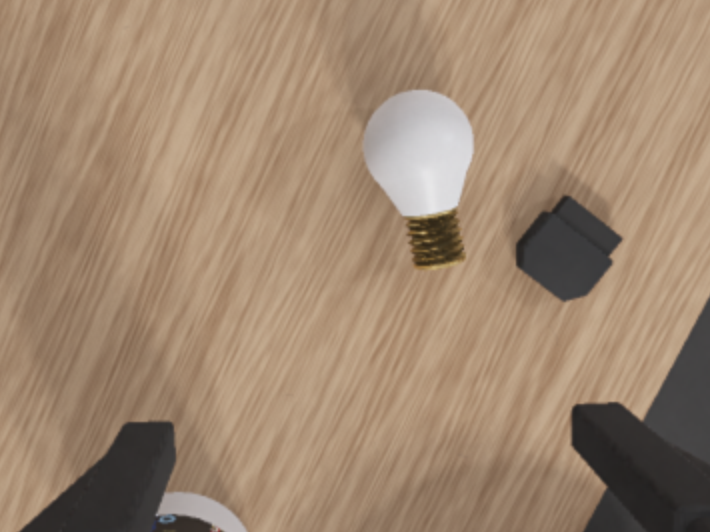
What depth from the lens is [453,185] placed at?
0.219 meters

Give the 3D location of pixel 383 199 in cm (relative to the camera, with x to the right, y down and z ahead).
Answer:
(0.9, -2.2, 24.5)

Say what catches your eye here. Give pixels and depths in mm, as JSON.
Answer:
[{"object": "bulb", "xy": [423, 171], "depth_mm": 213}, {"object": "plug", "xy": [567, 251], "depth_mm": 244}]

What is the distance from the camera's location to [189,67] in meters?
0.231

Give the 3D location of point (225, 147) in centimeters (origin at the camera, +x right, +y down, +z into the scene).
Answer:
(-4.2, -3.8, 23.6)

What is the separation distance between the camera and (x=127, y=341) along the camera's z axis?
24.5 centimetres

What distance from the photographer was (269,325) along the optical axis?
248 millimetres

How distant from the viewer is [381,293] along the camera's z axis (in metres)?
0.250

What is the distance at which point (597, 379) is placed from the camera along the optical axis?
26.3 cm

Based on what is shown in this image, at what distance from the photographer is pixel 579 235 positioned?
0.244m

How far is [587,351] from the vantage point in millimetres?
261
